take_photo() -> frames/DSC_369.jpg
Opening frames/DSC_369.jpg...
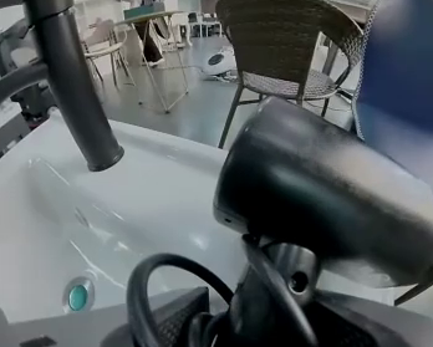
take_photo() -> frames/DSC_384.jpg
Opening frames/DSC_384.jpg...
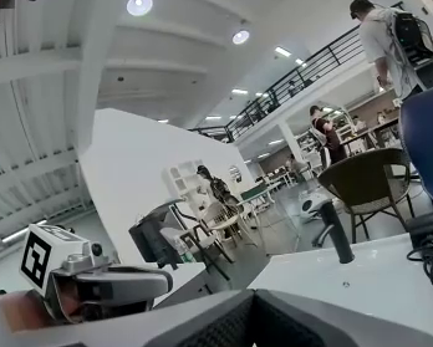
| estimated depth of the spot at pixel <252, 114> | 766.0 centimetres. |
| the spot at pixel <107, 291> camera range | 16.1 centimetres. |
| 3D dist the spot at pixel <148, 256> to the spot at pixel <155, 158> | 201.5 centimetres. |
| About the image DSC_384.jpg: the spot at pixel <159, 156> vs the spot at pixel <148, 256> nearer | The spot at pixel <148, 256>. |
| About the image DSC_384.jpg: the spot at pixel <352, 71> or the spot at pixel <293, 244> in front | The spot at pixel <293, 244>. |
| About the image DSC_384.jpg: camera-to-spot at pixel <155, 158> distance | 386.6 centimetres. |
